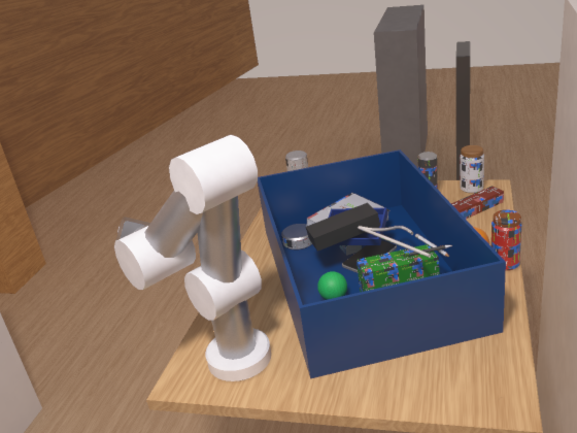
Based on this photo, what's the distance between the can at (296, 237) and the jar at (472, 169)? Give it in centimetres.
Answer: 54 cm
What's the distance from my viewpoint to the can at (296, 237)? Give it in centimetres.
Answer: 160 cm
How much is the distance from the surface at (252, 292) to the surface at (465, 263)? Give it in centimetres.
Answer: 49 cm
